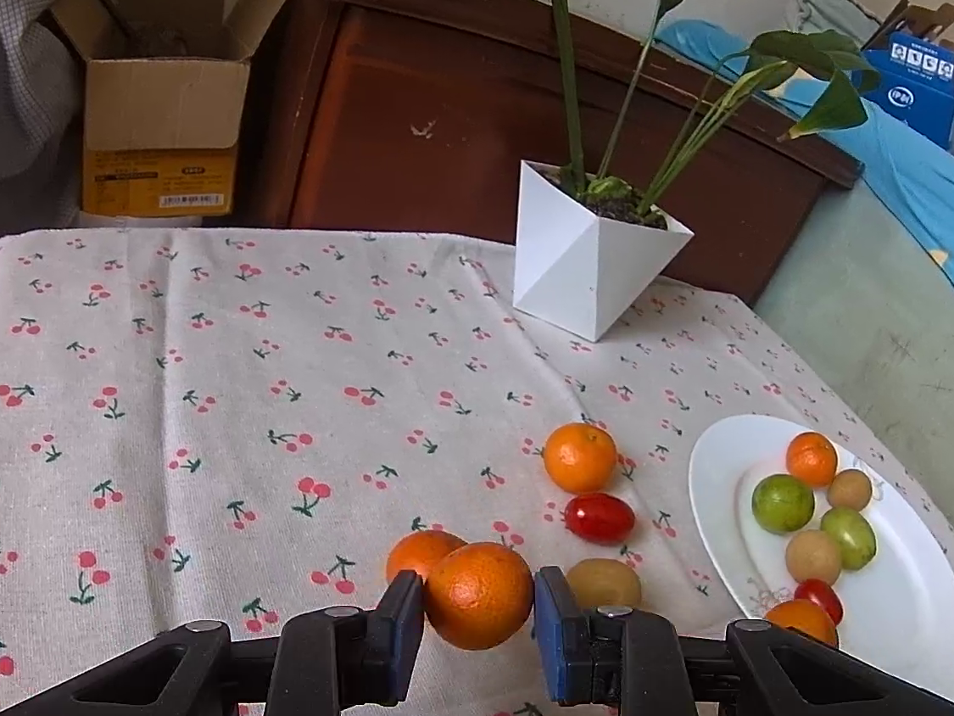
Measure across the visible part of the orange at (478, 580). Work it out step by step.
True size: about 2.6 cm
Opposite edges: (478, 543), (478, 649)
Size in the image = 649 - 543 = 106 px
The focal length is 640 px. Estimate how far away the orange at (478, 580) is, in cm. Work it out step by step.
Depth = focal length * true size / size in the image = 640 * 2.6 / 106 = 15.7 cm
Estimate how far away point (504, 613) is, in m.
0.14
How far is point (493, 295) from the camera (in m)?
0.39
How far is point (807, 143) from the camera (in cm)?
43.2
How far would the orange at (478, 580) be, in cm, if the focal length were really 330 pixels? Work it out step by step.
Depth = focal length * true size / size in the image = 330 * 2.6 / 106 = 8.1 cm
